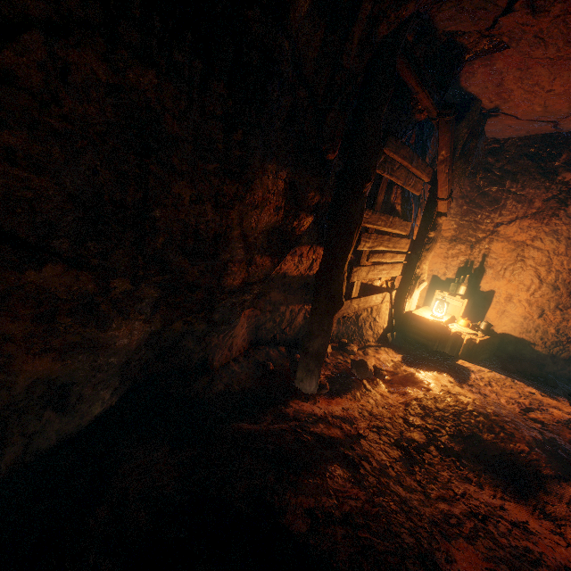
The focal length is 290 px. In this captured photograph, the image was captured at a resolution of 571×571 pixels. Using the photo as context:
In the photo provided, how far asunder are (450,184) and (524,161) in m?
2.54

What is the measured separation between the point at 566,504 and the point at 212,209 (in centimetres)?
439

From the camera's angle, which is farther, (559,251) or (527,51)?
(559,251)

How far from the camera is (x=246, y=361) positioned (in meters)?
4.07

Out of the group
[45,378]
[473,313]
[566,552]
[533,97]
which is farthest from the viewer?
[473,313]

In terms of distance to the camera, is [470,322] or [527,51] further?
[470,322]

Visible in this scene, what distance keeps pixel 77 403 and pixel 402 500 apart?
2.88 meters

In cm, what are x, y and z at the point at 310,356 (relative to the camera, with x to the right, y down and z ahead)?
(32, 89, 358)

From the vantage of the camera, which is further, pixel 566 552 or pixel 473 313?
pixel 473 313

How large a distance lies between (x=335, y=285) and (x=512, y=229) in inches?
212

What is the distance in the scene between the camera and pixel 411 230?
583cm

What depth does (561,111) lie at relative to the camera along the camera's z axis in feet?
15.1

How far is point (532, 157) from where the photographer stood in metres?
5.93

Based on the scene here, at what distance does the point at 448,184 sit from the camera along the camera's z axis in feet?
16.1

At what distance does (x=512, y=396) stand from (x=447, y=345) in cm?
139

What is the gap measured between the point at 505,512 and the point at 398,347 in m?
2.91

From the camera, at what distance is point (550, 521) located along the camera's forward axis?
2.57 m

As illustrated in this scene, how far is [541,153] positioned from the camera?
582cm

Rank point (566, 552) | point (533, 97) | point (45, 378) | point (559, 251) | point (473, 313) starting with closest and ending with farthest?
1. point (45, 378)
2. point (566, 552)
3. point (533, 97)
4. point (559, 251)
5. point (473, 313)

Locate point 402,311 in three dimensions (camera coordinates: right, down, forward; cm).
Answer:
(240, 54, 584)

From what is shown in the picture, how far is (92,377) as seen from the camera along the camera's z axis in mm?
2506

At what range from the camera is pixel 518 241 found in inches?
240

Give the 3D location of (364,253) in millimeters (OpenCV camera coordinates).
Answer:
(1188, -477, 4297)
